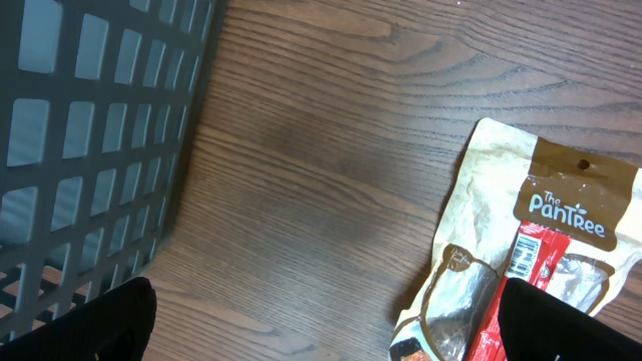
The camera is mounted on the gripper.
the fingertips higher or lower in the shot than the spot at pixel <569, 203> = lower
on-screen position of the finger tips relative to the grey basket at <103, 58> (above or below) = below
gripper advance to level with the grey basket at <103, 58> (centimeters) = 7.7
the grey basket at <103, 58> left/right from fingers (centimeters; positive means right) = -9.3
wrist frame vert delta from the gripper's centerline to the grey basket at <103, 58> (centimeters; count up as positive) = 5.9
